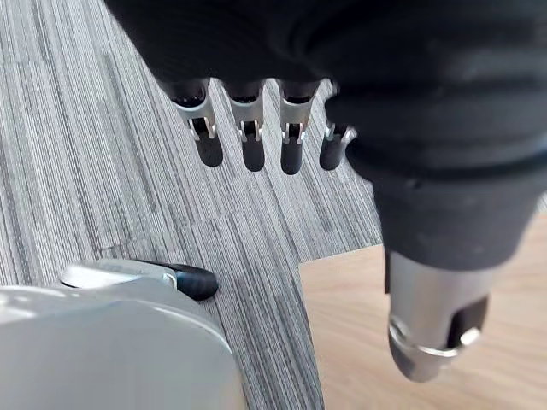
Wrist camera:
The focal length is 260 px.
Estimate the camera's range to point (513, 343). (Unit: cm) roughly 22.1 cm
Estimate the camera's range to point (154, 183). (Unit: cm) roughly 58.9 cm
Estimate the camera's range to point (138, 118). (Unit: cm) roughly 61.5 cm
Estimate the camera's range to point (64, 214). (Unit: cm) roughly 51.1 cm
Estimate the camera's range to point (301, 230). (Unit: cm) roughly 69.5 cm
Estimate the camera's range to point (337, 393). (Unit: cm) roughly 49.1 cm
